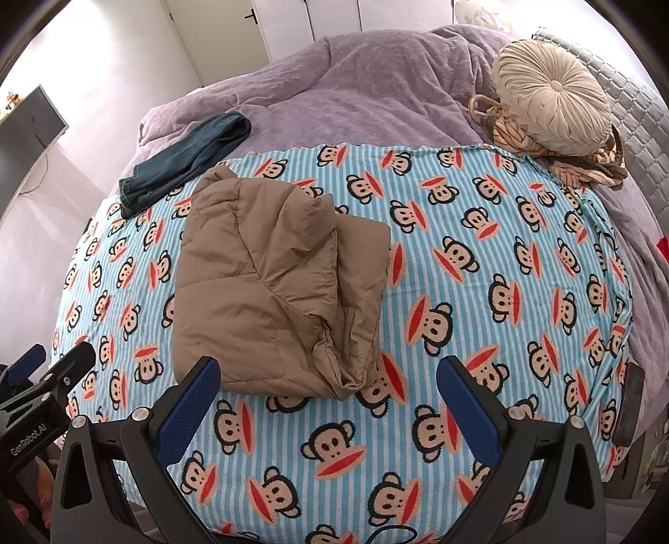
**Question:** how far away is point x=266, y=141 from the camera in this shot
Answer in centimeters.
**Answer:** Roughly 60.1 cm.

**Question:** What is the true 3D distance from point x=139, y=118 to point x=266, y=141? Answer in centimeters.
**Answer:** Roughly 176.0 cm.

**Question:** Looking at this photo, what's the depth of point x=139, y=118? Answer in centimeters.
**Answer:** Roughly 128.7 cm.

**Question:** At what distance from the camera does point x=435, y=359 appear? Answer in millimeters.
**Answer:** Roughly 325 mm.

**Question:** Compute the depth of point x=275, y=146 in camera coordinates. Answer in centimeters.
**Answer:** Roughly 58.4 cm.

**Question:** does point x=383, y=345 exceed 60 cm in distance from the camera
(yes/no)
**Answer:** No.

